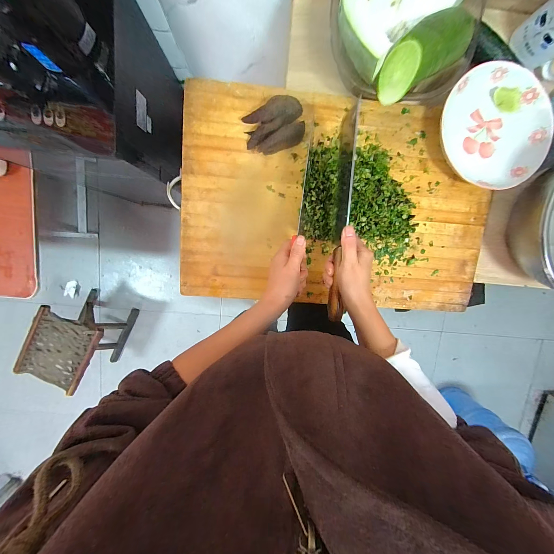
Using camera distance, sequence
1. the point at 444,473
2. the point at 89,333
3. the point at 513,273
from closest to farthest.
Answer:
the point at 444,473 < the point at 513,273 < the point at 89,333

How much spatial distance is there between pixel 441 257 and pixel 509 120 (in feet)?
0.847

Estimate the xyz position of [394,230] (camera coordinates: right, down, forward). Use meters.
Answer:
(0.210, -0.084, 0.432)

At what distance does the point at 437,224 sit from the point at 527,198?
0.551 feet

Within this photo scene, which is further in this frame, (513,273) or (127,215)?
(127,215)

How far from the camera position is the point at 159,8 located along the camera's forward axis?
48.4 cm

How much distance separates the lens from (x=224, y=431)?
0.163 m

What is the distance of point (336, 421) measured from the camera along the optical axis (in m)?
0.163

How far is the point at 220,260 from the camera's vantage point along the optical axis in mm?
440

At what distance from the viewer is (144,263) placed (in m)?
1.147

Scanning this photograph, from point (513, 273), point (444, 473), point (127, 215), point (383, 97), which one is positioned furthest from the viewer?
point (127, 215)

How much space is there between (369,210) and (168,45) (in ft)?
2.012

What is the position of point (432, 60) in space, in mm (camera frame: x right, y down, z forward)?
(207, -288, 321)

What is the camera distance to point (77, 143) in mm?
982

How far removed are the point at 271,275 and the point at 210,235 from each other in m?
0.150

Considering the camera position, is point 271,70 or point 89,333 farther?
point 89,333

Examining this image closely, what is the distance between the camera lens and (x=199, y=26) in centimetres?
52.2

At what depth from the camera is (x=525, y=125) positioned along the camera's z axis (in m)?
0.419

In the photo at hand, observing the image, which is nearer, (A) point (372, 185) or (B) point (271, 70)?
(A) point (372, 185)

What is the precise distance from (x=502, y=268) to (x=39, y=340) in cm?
139.6

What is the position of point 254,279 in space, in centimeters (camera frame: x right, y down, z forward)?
(-4.1, 0.4, 45.1)

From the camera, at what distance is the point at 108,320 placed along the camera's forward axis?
3.752 feet

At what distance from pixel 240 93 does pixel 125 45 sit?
0.256 metres
